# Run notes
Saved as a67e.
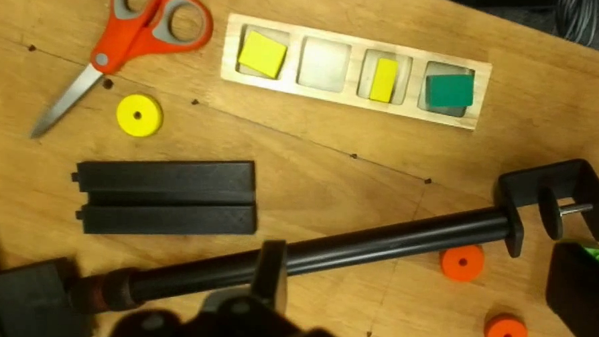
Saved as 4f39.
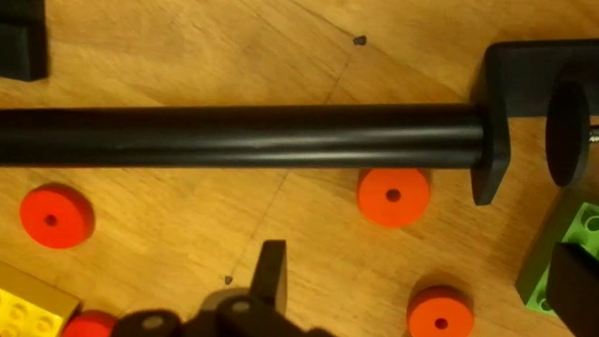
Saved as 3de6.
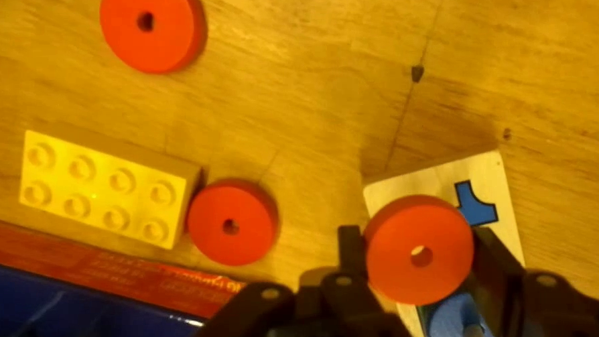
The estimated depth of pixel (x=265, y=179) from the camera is 20.6 cm.
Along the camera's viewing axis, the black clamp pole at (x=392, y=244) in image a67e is 39.4 cm out.
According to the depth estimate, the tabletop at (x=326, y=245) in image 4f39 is 27.1 cm from the camera.
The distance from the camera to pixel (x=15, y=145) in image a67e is 45.7 cm.
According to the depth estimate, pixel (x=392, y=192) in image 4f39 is 24.9 cm from the camera.
